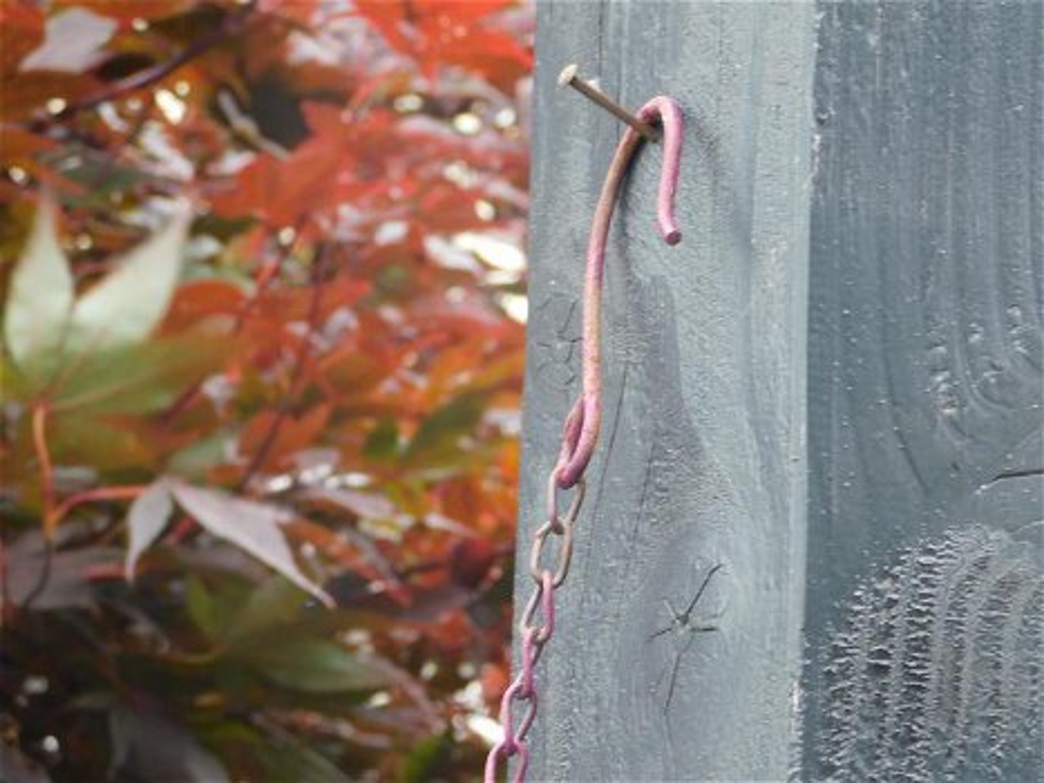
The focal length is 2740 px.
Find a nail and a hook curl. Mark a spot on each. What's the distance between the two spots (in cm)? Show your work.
Nail: at (604, 101), depth ≈ 47.1 cm
Hook curl: at (595, 276), depth ≈ 47.5 cm
Offset in the image plane ≈ 3.0 cm
Depth offset = 47.5 - 47.1 = 0.4 cm
Straight-line distance = sqrt(offset in the image plane^2 + depth offset^2) = sqrt(3.0^2 + 0.4^2) = 3.0 cm
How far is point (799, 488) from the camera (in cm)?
43.8
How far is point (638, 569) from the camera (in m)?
0.479
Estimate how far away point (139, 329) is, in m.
0.696
